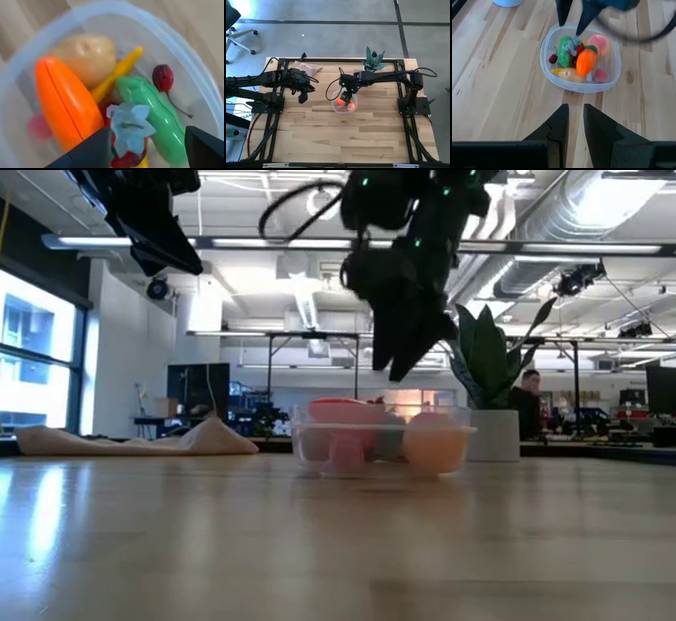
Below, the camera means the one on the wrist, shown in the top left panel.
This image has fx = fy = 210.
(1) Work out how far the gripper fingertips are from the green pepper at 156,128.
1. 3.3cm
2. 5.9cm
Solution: 2.
